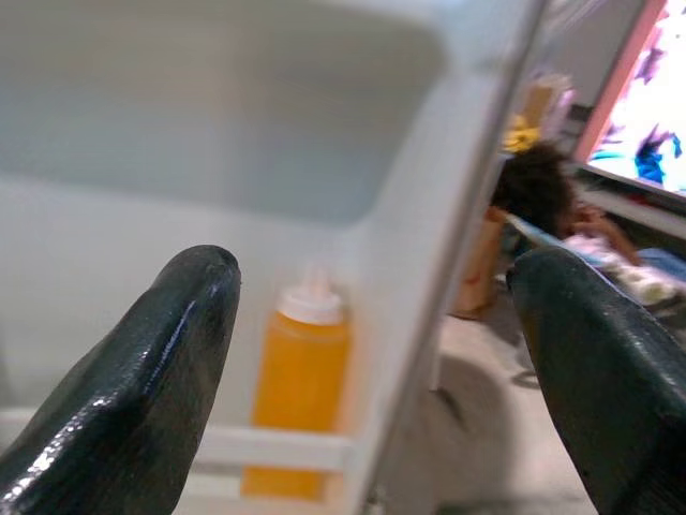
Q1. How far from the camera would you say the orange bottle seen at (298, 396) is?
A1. about 26.7 cm

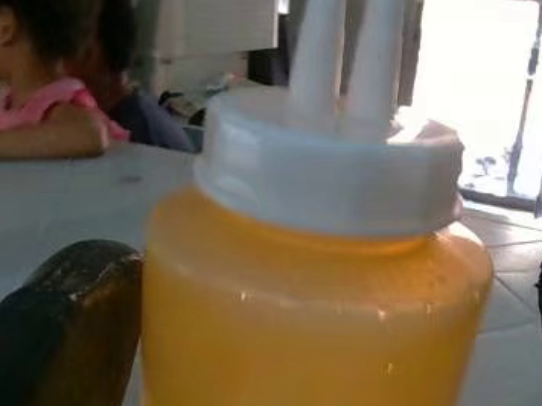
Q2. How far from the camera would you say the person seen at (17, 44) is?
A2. about 89.8 cm

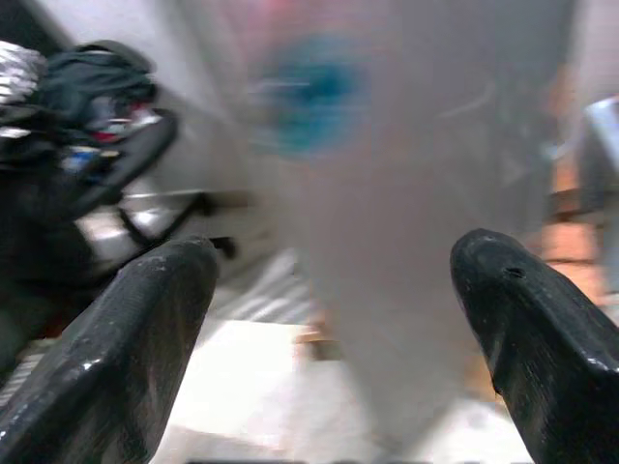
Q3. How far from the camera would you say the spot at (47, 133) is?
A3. about 86.0 cm

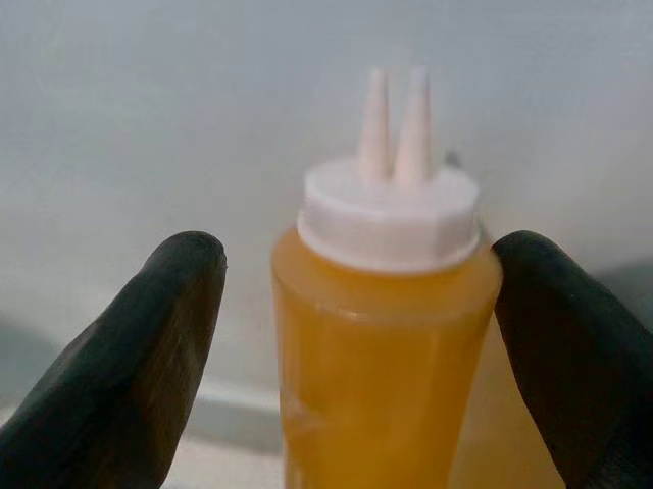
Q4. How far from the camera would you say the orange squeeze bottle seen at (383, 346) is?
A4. about 6.6 cm

